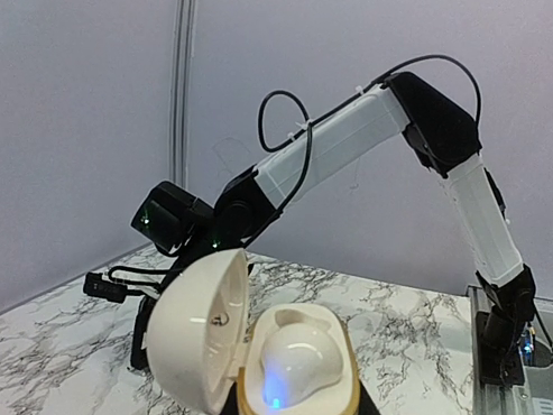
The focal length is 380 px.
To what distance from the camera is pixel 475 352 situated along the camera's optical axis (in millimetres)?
496

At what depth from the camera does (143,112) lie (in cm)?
81.5

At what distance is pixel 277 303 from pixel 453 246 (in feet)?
1.233

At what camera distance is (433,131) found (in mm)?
373

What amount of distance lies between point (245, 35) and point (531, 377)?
868 mm

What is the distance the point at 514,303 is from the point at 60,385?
0.613 metres

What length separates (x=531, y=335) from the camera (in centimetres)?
51.2

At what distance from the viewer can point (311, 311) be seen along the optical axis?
8.7cm

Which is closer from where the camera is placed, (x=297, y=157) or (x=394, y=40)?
(x=297, y=157)

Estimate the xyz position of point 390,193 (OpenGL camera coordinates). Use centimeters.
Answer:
(23.3, 2.8, -74.9)

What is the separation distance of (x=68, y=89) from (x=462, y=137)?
0.656 m

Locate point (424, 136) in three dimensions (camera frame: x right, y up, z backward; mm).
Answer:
(157, 75, -376)

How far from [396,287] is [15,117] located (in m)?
0.771

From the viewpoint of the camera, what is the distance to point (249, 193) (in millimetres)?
408

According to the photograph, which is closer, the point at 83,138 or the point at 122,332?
the point at 122,332

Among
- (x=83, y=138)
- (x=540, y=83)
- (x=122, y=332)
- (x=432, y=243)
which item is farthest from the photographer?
(x=432, y=243)

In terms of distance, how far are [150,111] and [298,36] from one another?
37.8 cm

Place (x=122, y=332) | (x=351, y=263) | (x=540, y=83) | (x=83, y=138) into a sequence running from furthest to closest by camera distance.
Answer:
(x=351, y=263)
(x=83, y=138)
(x=540, y=83)
(x=122, y=332)

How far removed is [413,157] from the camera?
713 mm

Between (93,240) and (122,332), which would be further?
(93,240)

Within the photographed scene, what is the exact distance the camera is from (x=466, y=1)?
23.12 inches

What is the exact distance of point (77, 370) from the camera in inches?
16.85

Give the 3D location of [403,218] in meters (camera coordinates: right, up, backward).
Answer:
(0.260, -0.023, -0.749)
